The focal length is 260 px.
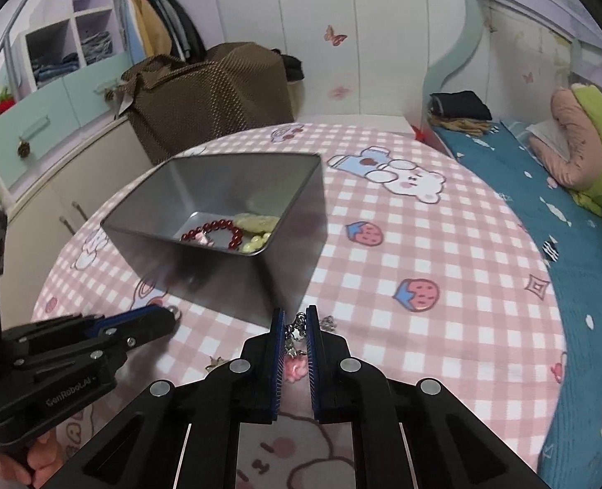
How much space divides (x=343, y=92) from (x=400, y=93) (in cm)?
34.1

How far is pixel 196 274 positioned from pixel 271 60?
42.52 inches

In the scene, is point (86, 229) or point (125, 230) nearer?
point (125, 230)

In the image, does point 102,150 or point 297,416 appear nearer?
point 297,416

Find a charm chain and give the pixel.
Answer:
(294, 336)

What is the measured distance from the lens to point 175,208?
219 mm

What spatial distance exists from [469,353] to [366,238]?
4.54 inches

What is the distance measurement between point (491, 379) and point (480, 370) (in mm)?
10

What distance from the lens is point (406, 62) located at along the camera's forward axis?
107.8cm

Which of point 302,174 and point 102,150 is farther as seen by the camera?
point 102,150

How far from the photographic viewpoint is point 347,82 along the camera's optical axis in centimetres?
125.1

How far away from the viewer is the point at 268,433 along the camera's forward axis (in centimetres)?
10.6

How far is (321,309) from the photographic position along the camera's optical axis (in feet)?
0.519

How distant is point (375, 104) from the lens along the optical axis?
131.4 centimetres

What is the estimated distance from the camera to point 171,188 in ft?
0.684

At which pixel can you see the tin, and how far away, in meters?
(219, 211), 0.233 meters

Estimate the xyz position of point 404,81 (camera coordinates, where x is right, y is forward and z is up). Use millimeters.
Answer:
(599, 1168, 937)

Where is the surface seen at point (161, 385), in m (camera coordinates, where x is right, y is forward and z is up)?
(-0.042, 0.061, -0.043)

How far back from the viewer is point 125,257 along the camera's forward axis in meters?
0.164
